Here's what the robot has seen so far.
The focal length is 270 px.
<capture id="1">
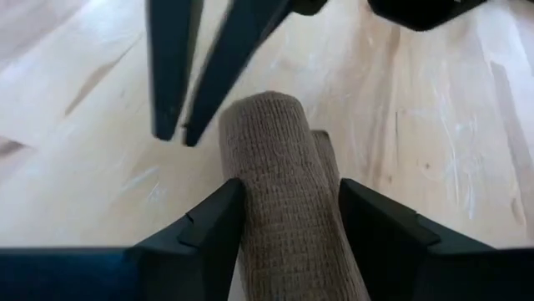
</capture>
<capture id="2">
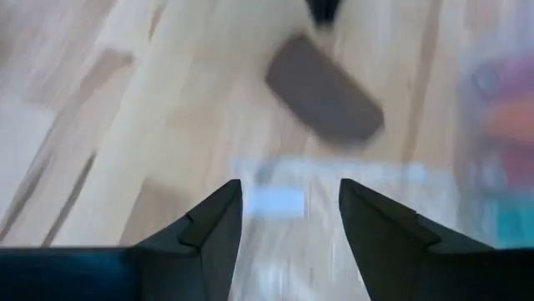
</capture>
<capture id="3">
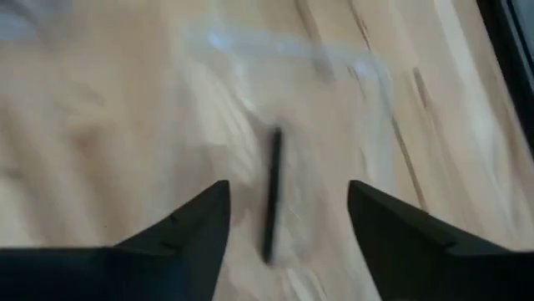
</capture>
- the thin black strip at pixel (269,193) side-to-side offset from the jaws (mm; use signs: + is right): -7
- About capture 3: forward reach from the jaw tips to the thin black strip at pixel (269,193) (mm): 88
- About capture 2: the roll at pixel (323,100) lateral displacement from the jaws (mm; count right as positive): 46
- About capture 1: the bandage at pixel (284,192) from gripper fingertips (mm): 7
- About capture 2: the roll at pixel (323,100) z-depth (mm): 263
